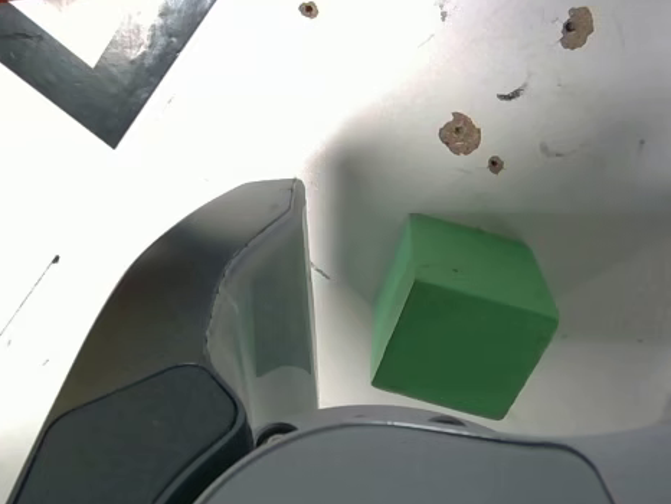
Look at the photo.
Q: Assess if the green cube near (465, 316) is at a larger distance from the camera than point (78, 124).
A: No
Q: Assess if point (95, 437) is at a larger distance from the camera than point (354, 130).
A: No
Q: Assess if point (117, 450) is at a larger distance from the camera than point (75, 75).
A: No
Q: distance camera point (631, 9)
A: Around 5.8 inches
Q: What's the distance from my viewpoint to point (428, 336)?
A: Around 6.1 inches
